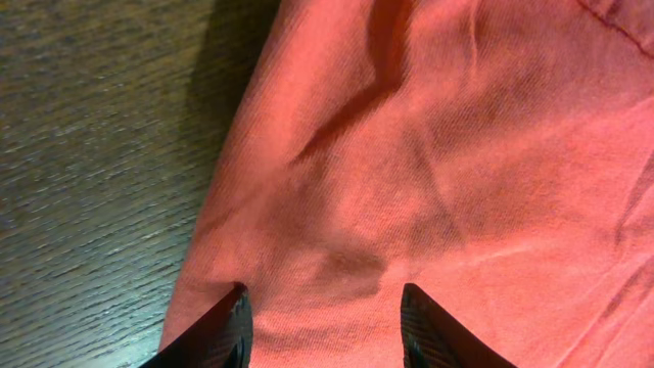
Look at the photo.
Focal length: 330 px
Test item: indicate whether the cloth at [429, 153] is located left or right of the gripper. Right.
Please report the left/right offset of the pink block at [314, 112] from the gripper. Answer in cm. No pink block in this image.
